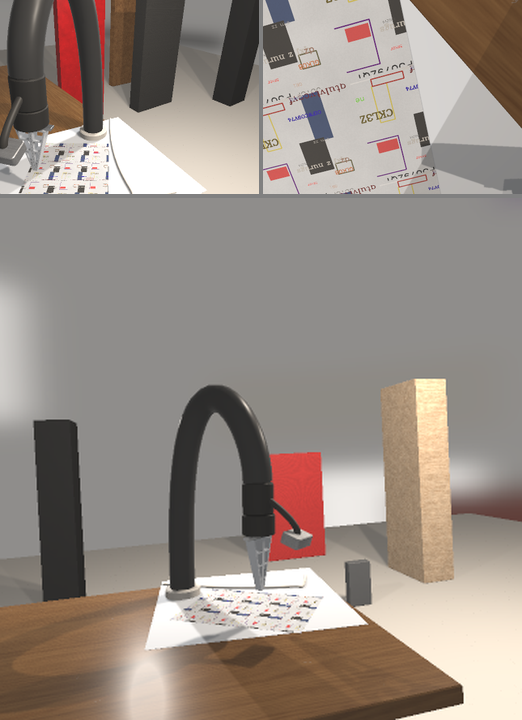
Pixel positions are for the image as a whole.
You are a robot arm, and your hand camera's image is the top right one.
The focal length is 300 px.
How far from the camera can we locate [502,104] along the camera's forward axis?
0.190 metres

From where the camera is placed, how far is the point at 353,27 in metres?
0.161

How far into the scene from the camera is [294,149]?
0.180 metres

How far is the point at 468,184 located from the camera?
0.207 meters

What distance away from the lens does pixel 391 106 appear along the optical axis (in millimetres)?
179

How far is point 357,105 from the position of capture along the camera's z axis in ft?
0.578

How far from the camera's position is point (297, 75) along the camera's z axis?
0.165 meters

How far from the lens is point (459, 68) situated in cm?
17.8
